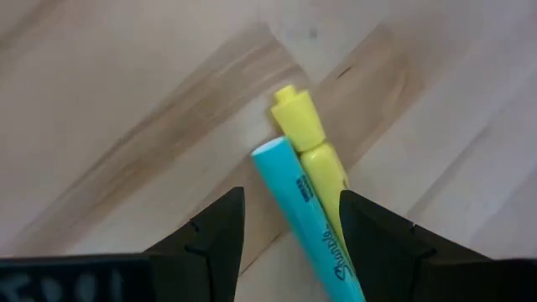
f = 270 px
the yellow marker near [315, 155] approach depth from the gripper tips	0.3 in
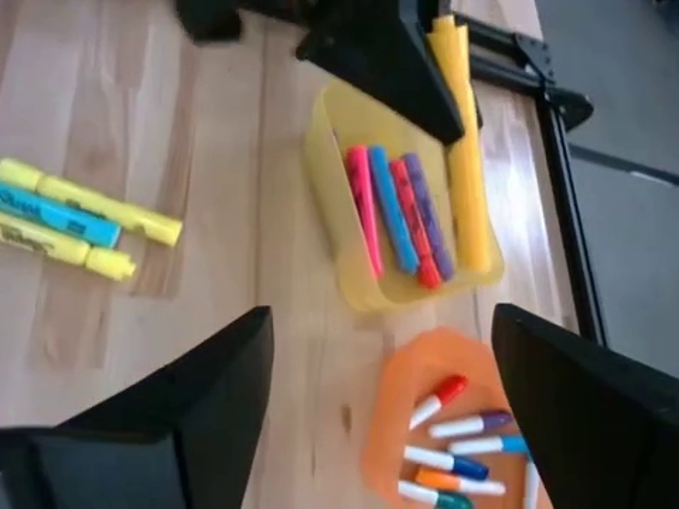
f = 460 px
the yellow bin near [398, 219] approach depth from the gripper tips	11.9 in
